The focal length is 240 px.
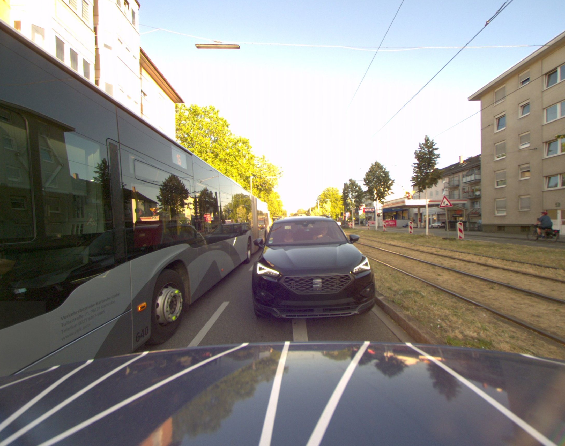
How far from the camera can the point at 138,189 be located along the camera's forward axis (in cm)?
548

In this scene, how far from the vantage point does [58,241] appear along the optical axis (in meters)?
1.86

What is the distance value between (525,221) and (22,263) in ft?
95.6

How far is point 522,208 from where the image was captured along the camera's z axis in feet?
66.0

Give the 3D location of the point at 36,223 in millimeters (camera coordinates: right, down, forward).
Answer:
(-1856, 6, 1822)

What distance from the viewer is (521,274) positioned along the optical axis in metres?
6.55

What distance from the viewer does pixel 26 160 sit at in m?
1.55

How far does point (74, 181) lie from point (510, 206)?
29.7m

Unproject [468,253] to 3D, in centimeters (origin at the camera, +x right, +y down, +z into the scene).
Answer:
(850, 138, 1055)

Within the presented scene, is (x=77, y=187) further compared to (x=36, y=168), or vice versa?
(x=77, y=187)

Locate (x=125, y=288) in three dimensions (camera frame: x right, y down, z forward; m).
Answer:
(-1.55, 0.65, 2.36)

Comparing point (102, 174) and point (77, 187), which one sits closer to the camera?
point (77, 187)

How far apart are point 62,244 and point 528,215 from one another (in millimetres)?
28804

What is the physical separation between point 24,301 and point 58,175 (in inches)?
37.0

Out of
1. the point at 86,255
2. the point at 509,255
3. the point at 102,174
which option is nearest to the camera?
the point at 86,255

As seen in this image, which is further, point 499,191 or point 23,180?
point 499,191

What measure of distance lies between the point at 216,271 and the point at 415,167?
58.2 ft

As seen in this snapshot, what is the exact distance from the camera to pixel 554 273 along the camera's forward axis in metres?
6.47

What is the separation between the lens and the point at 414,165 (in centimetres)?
1736

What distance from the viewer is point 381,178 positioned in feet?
84.8

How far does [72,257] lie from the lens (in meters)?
1.90

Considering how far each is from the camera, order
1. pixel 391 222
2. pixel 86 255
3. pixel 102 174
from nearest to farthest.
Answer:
pixel 86 255
pixel 102 174
pixel 391 222

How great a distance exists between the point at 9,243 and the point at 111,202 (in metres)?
0.88
